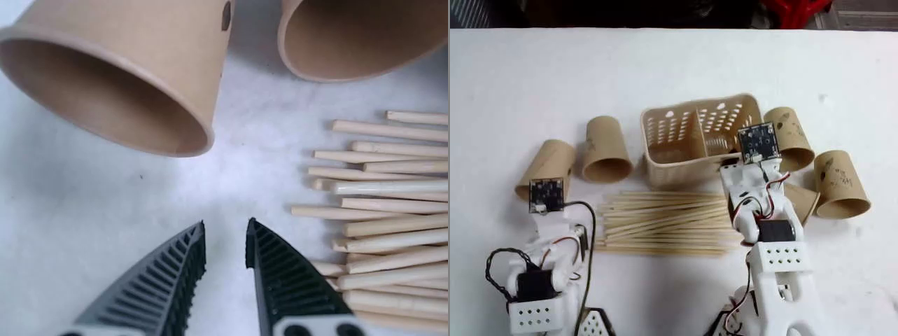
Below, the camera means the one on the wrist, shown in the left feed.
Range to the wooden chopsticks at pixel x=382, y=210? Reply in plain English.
Estimated at 14.2 cm.

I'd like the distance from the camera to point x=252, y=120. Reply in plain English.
Approximately 15.3 cm.

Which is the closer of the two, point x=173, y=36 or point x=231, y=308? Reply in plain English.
Point x=173, y=36 sits closer.

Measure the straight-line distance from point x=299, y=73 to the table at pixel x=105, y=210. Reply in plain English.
They're about 11.0 cm apart.

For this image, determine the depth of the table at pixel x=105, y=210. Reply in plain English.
15.4 cm.

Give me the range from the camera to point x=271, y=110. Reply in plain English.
Point x=271, y=110 sits about 15.3 cm away.

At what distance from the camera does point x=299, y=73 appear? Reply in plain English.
About 13.5 cm.

